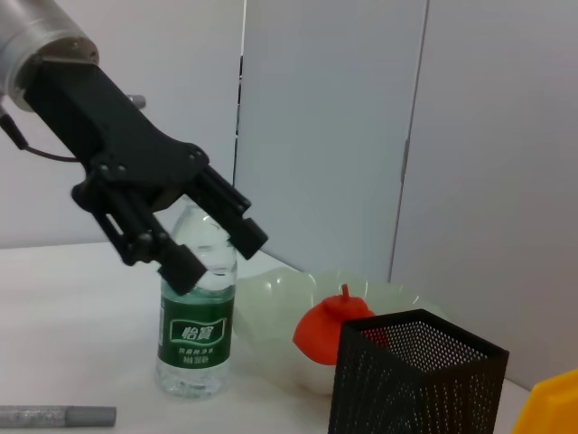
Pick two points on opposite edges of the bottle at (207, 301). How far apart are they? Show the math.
True size ≈ 5.8 cm
Edge pixels: (160, 297), (234, 304)
Size in pixels = √((234 − 160)² + (304 − 297)²) = 74 px
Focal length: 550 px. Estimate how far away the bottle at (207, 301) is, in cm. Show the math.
Depth = focal length × true size / size in pixels = 550 × 5.8 / 74 = 43.1 cm
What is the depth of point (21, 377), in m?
0.450
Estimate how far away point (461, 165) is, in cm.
56.1
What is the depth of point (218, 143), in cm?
92.4
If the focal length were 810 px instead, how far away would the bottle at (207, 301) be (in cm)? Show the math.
Depth = focal length × true size / size in pixels = 810 × 5.8 / 74 = 63.5 cm
